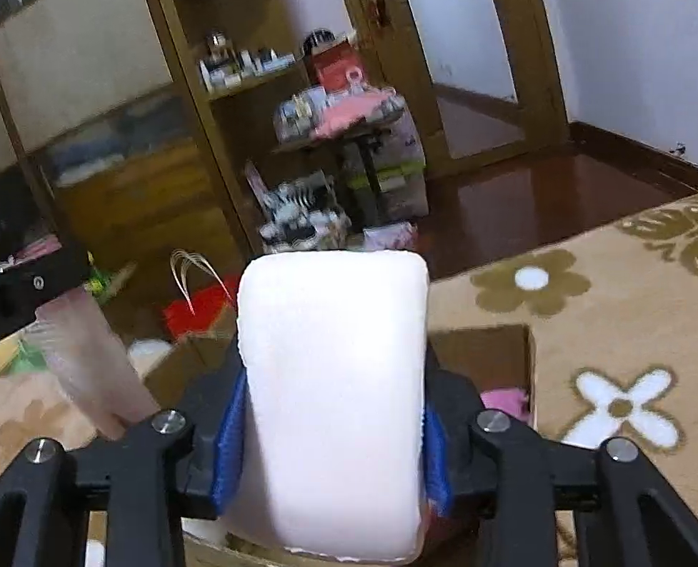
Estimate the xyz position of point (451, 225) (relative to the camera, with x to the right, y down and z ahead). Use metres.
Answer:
(0.387, -0.214, 1.629)

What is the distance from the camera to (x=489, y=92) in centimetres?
185.5

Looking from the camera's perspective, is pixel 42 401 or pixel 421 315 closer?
pixel 421 315

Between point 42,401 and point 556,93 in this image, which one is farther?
point 556,93

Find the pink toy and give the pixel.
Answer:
(90,365)

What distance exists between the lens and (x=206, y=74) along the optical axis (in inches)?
46.87

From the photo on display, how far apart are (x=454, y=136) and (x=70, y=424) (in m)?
1.93

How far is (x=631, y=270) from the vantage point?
36.6cm

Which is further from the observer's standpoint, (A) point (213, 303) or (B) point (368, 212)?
(B) point (368, 212)

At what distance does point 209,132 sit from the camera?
1.23 metres

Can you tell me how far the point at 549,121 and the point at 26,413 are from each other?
2.24 metres

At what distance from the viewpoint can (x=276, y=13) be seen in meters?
1.30

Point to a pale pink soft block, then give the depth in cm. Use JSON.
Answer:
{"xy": [333, 394], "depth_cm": 9.4}

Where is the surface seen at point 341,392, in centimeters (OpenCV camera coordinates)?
(-0.1, 2.4, 9.4)

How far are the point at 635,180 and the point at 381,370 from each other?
1.84m

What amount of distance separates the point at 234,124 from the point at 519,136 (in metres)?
1.37

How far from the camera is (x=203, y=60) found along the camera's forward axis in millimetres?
1247

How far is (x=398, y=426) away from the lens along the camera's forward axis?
0.296ft

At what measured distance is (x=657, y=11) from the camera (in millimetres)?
1006
